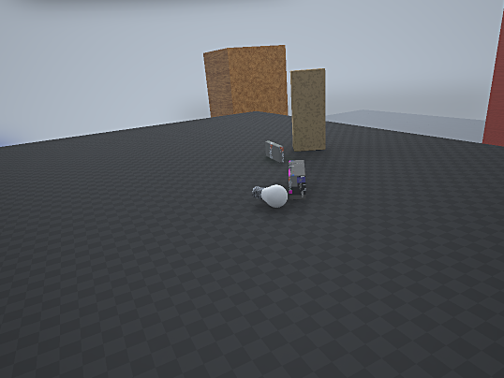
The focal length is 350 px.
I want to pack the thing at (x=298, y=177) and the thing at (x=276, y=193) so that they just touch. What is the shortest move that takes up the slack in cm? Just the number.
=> 1.1
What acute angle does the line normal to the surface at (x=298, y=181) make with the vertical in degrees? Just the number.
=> 89
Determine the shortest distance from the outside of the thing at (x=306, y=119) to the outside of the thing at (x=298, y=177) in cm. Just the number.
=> 17.5
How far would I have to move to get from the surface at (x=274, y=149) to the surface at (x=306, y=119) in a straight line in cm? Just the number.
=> 9.0
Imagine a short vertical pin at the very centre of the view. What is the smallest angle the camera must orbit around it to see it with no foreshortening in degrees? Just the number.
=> 19
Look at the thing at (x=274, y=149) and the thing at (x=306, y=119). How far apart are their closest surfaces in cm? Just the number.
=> 4.7
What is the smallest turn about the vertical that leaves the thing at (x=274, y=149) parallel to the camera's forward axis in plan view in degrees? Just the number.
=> 19
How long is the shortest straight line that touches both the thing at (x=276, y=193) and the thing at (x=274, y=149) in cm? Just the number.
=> 16.9
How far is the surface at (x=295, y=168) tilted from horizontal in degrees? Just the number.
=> 0
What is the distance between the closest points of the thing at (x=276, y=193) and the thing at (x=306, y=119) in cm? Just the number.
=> 24.5
